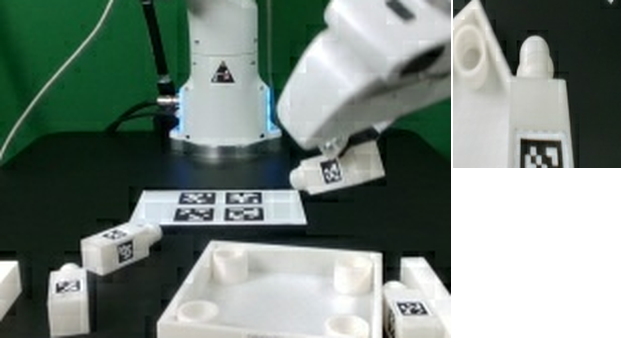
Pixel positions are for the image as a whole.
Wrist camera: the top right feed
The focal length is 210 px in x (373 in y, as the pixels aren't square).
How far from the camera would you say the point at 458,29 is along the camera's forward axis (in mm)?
214

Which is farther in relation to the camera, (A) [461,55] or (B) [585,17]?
(B) [585,17]

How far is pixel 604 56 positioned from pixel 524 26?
98mm

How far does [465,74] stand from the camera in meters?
0.21

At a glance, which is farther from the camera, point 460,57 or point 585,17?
point 585,17

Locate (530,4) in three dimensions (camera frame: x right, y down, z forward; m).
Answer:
(-0.008, -0.054, 0.249)

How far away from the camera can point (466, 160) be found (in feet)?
0.66

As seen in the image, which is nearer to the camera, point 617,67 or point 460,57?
point 460,57

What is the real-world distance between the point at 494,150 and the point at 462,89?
50 mm

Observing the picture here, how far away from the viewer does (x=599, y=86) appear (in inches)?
9.40

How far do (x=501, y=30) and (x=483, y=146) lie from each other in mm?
78

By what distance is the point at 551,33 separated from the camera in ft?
0.81

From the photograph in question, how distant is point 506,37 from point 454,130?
0.08m

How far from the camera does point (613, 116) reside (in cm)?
23.4

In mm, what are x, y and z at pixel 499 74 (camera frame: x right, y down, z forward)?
(-41, -6, 222)

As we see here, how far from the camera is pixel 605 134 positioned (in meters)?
0.23

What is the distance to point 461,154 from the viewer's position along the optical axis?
0.20 m
